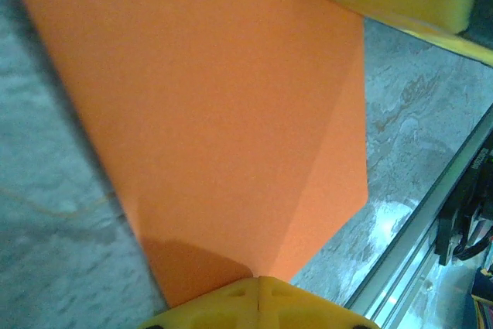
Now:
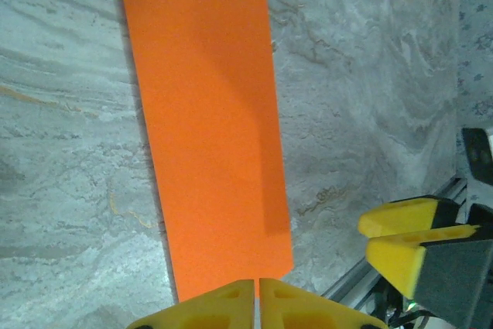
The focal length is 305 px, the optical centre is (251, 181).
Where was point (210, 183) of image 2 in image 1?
[226, 78]
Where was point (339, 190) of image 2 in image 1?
[428, 82]
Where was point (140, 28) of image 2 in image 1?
out of view
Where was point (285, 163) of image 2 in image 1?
[366, 31]
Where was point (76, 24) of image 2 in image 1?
out of view
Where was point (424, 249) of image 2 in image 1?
out of view
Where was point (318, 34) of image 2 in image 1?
out of view
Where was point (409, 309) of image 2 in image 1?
[472, 231]
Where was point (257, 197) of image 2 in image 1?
[319, 104]
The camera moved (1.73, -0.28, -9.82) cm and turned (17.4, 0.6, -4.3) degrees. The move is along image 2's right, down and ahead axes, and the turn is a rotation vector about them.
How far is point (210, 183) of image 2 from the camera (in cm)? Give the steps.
Same point in image 1: (226, 78)
Lens distortion: small
Without the rotation = (226, 78) rotated by (-17.4, -0.6, 4.3) degrees = (228, 173)
Parallax in x = 228 - 210 = 18 px
Pixels from centre = 228 - 251 = -23 px
Depth = (focal length * move right - pixels from centre * move ahead) / parallax = (305 * 1.73 - (-23) * (-9.82)) / 18 = (527.65 - 225.86) / 18 = 301.79 / 18 = 16.8 cm
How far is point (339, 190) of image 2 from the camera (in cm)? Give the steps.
Same point in image 1: (428, 82)
Lens distortion: small
Without the rotation = (428, 82) rotated by (-17.4, -0.6, 4.3) degrees = (420, 191)
Parallax in x = 420 - 339 = 81 px
Pixels from centre = 420 - 251 = 169 px
Depth = (focal length * move right - pixels from centre * move ahead) / parallax = (305 * 1.73 - 169 * (-9.82)) / 81 = (527.65 - (-1659.58)) / 81 = 2187.23 / 81 = 27.0 cm
